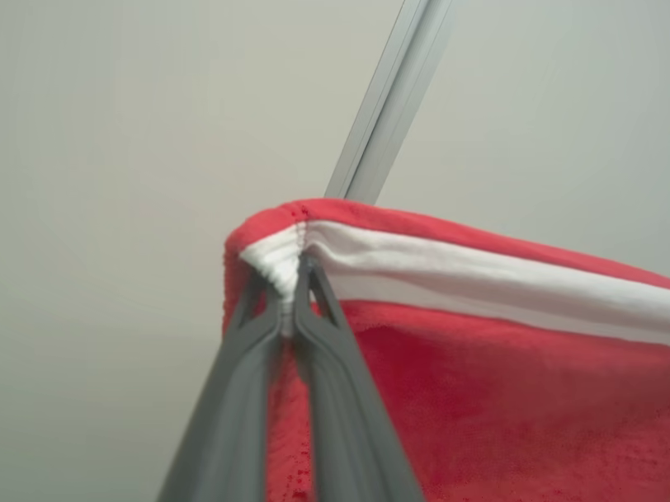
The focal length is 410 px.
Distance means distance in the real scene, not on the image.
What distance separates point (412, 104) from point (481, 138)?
11.3 centimetres

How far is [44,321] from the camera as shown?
363mm

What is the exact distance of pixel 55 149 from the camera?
319 mm

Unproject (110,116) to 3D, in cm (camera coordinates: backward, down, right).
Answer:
(-33.0, -11.8, -19.6)

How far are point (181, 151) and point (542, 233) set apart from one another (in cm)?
51.9

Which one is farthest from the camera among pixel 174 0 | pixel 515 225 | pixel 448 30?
pixel 515 225

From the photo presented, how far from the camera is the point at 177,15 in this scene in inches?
12.84

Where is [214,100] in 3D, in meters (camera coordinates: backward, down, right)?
(-0.364, -0.141, -0.112)

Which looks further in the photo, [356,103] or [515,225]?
[515,225]

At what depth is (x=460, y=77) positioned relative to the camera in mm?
473

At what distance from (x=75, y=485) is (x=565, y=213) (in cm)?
73.8

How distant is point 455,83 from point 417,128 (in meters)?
0.068

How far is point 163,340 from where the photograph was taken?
425 mm

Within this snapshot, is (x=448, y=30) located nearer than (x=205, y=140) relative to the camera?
No

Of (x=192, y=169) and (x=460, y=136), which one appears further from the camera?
(x=460, y=136)

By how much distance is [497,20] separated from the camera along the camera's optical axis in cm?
46.8

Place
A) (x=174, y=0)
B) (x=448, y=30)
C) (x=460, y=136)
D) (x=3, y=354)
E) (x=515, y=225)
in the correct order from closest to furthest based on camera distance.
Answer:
(x=174, y=0) → (x=3, y=354) → (x=448, y=30) → (x=460, y=136) → (x=515, y=225)

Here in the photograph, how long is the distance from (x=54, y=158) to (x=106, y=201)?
0.055 m

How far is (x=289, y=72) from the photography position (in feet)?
1.267

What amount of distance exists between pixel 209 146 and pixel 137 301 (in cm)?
17.5

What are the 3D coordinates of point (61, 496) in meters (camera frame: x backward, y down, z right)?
(-0.434, 0.286, -0.316)

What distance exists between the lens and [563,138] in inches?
22.40

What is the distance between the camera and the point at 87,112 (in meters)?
0.321
